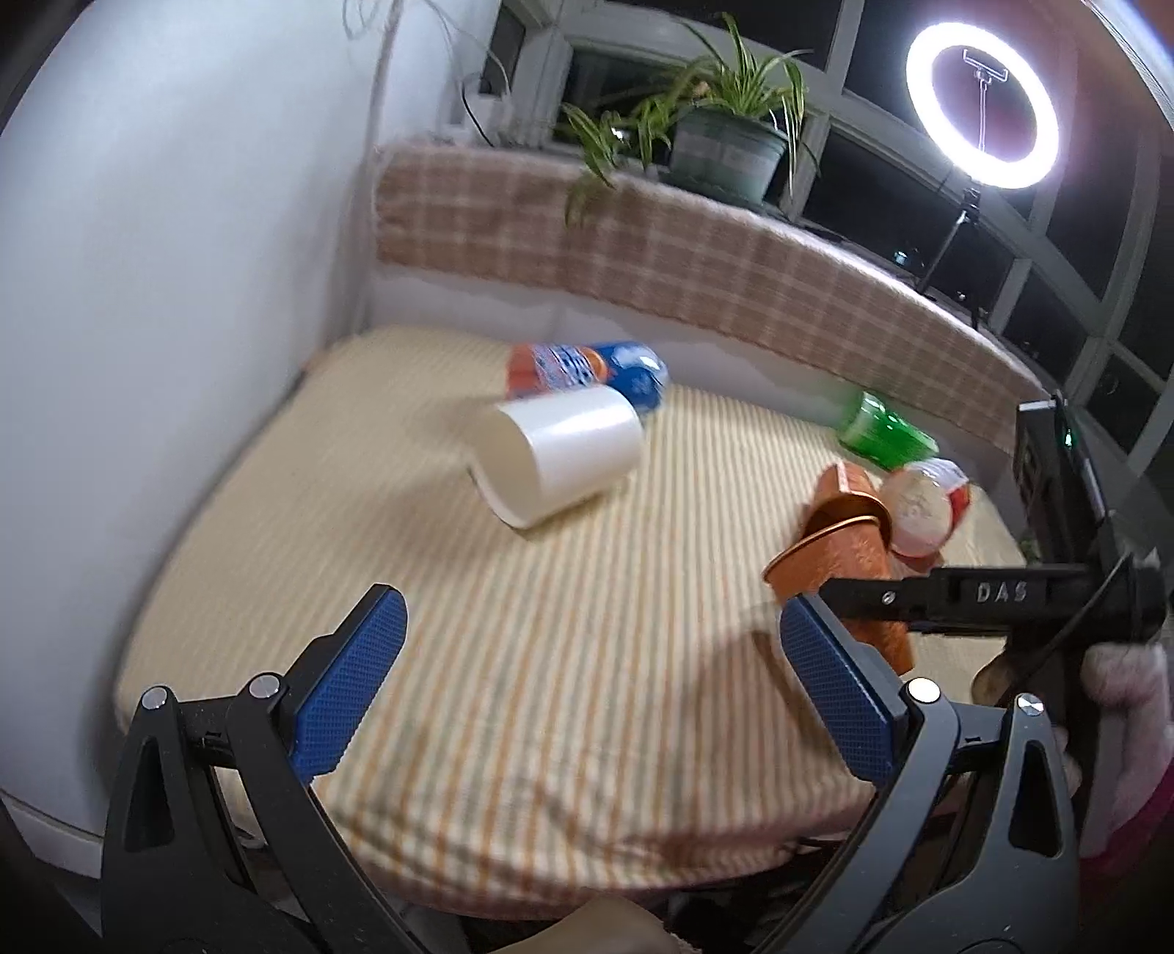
<question>The white cup is where the potted plant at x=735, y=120 has to end up. Which way does it move, left or right?</question>
<answer>left</answer>
<question>With respect to the picture, does the striped cloth at x=483, y=213 head down or up to reach the white cup?</question>
<answer>down</answer>
<question>Please state whether the white cup is down or up from the potted plant in the image frame.</question>
<answer>down</answer>
<question>Direction check: does moving the striped cloth at x=483, y=213 to the potted plant mean going left or right in the image?</question>
<answer>right</answer>
